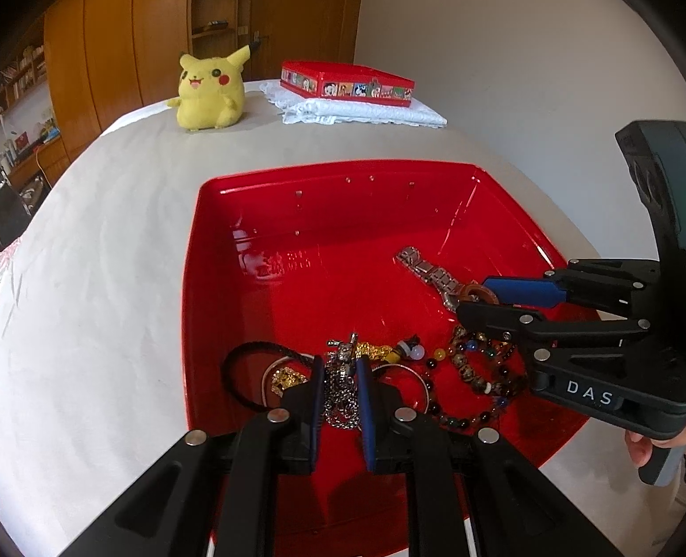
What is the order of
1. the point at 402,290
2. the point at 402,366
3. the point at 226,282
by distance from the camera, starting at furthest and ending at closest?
the point at 402,290 → the point at 226,282 → the point at 402,366

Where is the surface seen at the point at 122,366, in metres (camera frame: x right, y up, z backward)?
(-0.158, -0.060, -0.138)

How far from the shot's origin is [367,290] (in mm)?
203

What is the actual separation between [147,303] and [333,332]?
0.149 m

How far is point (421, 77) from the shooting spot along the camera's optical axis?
1.255m

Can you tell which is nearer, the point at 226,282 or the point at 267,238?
the point at 226,282

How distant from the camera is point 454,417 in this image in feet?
0.472

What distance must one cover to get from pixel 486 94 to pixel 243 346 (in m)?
1.368

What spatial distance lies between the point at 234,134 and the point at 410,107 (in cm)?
40.5

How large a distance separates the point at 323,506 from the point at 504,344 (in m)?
0.164

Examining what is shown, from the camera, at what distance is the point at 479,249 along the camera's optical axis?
245mm

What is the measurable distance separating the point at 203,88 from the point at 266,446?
46.9 centimetres

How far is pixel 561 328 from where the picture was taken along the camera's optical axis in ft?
0.278

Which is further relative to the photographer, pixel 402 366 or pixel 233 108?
pixel 233 108

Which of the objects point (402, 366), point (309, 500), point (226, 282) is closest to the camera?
point (309, 500)

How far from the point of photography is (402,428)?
71 mm

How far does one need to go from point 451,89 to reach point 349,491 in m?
1.587

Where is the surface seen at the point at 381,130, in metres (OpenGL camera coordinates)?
(0.068, 0.263, -0.424)

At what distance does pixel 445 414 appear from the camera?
0.145 meters

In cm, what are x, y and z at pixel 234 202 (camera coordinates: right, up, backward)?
(-8.1, 5.9, -18.8)

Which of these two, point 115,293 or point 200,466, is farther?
point 115,293

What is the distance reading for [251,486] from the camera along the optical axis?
4.6 cm

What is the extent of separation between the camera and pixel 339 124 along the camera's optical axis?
1.375 ft
